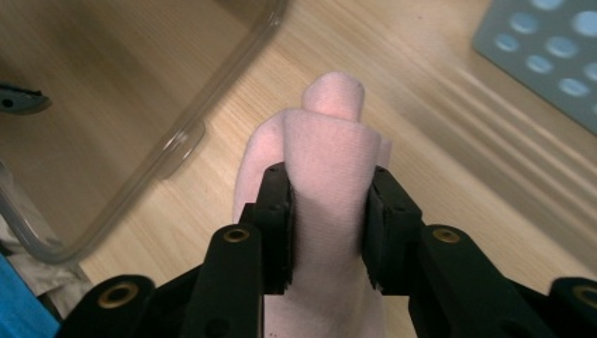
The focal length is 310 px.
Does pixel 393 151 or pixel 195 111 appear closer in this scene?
pixel 393 151

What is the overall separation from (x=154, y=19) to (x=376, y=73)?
5.73 inches

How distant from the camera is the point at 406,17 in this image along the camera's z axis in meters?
0.156

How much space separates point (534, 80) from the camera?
5.14 inches

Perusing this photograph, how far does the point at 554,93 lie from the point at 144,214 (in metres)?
0.217

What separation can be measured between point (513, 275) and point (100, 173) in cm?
23.5

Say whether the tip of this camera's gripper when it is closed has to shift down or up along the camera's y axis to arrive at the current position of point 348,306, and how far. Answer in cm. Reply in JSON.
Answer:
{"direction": "down", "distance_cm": 3.5}

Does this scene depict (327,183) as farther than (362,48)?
No

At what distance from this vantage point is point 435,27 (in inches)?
5.98

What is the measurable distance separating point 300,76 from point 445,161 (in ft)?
0.283

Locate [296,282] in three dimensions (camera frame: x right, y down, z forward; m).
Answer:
(0.000, 0.033, 0.089)

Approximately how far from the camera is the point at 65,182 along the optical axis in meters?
0.201

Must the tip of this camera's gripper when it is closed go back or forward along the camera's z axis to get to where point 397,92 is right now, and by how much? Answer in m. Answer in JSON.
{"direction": "forward", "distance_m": 0.042}

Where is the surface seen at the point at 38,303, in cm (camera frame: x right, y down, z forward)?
(-20.5, 10.7, 24.1)

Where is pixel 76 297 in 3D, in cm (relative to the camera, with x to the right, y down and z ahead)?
(-18.7, 10.9, 25.7)

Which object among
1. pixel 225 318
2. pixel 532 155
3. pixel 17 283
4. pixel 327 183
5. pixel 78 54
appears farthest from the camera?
pixel 17 283

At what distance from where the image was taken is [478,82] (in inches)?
5.72

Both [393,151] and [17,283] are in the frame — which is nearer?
[393,151]

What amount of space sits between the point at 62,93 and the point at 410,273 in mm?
243

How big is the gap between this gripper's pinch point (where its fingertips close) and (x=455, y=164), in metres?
0.074

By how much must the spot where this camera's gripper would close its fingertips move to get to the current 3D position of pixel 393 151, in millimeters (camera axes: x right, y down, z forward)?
(39, -15, 40)

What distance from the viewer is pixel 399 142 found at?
152 mm

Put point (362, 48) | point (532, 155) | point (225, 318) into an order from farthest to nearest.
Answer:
point (362, 48) > point (532, 155) > point (225, 318)

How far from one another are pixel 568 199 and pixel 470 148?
4.5 cm

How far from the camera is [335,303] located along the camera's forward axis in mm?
90

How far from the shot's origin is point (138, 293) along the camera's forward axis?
0.056 metres

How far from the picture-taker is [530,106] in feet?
0.457
